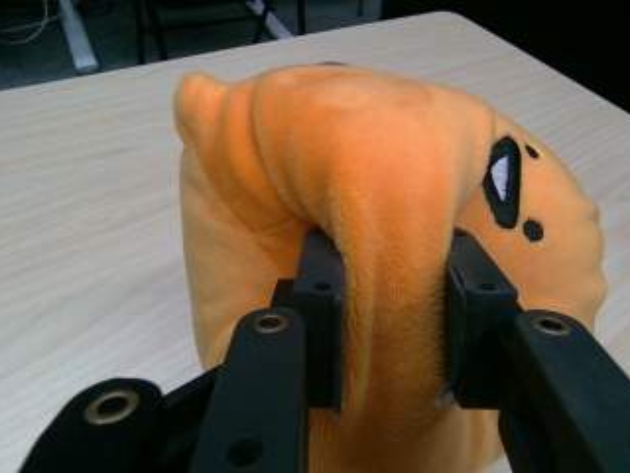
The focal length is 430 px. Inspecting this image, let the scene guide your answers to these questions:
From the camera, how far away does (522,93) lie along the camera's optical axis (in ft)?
1.421

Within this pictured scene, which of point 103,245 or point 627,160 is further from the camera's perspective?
point 627,160

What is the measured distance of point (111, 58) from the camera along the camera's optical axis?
158.7cm

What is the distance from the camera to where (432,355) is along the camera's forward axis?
3.40 inches

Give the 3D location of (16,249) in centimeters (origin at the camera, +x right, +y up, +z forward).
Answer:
(-17.2, -0.7, 25.9)

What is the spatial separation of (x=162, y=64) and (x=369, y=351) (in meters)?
0.405

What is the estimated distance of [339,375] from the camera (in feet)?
0.263

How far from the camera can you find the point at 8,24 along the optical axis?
1727 millimetres

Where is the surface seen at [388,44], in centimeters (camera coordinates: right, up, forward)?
(8.5, 21.9, 47.9)

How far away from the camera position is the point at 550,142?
1.237ft

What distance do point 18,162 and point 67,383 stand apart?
0.177 metres

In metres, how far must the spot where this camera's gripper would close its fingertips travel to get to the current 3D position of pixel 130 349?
0.166

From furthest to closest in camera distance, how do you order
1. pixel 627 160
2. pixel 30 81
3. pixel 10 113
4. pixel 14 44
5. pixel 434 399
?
pixel 14 44 → pixel 30 81 → pixel 627 160 → pixel 10 113 → pixel 434 399

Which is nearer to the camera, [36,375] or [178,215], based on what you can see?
[36,375]

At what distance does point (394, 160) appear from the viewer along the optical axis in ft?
0.278

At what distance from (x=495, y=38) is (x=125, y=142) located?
454mm

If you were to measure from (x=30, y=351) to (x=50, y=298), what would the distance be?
3.1cm

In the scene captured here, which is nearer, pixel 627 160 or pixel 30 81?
pixel 627 160

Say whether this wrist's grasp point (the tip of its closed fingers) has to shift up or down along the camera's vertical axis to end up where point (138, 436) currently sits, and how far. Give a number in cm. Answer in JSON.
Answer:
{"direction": "down", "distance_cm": 1.8}

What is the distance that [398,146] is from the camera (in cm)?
8.5

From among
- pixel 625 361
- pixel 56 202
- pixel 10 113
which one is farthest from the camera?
pixel 10 113

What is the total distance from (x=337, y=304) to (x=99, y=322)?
0.648 feet

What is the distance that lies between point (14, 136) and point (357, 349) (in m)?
0.343

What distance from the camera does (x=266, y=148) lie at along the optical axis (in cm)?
9.5

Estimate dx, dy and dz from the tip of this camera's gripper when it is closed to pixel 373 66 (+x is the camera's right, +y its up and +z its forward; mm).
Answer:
(42, 185, 330)

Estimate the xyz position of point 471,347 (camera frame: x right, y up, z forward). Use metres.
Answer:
(0.028, -0.020, 0.075)

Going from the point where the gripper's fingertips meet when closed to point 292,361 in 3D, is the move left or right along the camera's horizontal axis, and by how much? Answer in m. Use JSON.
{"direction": "left", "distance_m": 0.022}
